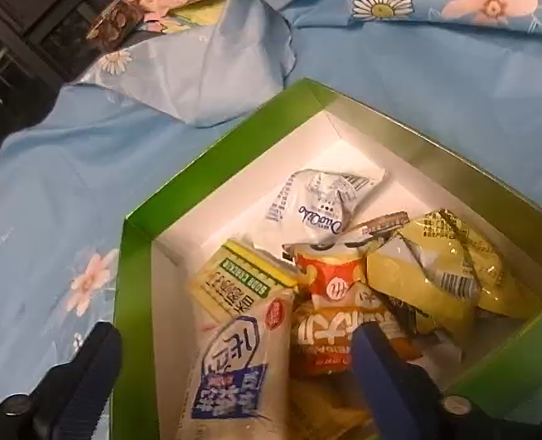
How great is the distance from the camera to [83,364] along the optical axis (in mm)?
90

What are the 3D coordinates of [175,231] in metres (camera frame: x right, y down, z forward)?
(-0.084, 0.010, 0.338)

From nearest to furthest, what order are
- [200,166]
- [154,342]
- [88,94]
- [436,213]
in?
[436,213] → [154,342] → [200,166] → [88,94]

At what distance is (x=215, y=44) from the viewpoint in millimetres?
495

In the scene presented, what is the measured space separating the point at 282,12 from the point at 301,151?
274 millimetres

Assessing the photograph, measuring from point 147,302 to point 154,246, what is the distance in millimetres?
76

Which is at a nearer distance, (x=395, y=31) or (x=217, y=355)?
(x=217, y=355)

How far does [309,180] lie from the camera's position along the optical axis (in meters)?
0.25

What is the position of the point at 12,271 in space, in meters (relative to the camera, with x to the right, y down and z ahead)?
(-0.489, 0.098, 0.618)

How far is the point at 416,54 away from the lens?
1.077 feet

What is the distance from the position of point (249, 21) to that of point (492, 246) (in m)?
0.46

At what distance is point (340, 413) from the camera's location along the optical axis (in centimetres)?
15.0

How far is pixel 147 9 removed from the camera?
0.59 metres

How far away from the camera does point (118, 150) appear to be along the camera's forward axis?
24.30 inches

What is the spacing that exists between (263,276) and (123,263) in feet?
0.34

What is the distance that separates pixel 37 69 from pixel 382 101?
1.18 m

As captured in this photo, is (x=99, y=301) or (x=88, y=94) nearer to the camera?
(x=99, y=301)

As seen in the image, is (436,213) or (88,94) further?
(88,94)

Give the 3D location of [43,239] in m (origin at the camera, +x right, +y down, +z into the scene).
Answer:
(-0.411, 0.034, 0.619)

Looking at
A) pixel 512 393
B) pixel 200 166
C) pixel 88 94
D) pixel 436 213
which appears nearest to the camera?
pixel 512 393

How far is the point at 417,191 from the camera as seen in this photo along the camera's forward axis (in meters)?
0.23

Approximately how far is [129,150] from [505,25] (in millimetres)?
571

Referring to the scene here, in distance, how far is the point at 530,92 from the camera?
0.767ft
